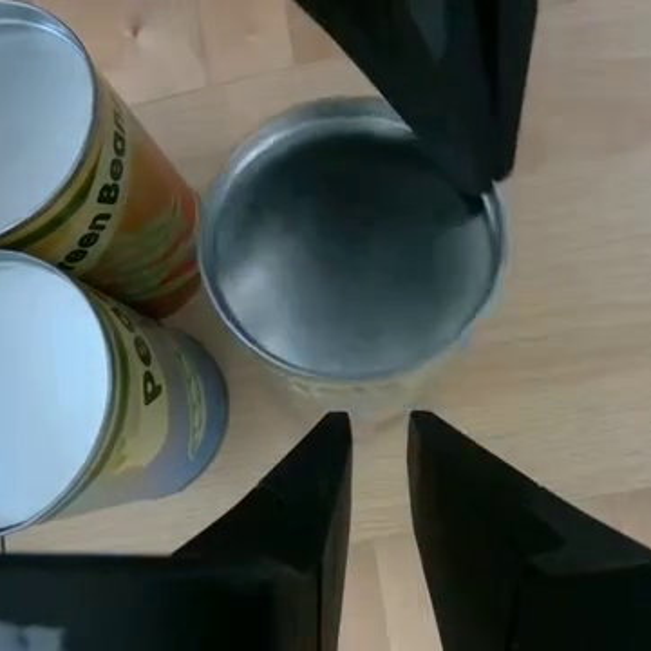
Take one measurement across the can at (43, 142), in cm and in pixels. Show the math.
True size ≈ 5.7 cm
Opposite edges: (9, 249), (77, 37)
Size in the image = sqrt((77 - 9)^2 + (249 - 37)^2) = 223 px
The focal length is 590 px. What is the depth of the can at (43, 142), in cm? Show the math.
Distance from the camera = focal length * true size / size in the image = 590 * 5.7 / 223 = 15.1 cm
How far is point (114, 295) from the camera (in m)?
0.197
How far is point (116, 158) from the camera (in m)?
0.155
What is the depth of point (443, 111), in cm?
11.5
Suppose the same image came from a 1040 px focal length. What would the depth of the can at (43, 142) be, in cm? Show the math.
Distance from the camera = focal length * true size / size in the image = 1040 * 5.7 / 223 = 26.6 cm
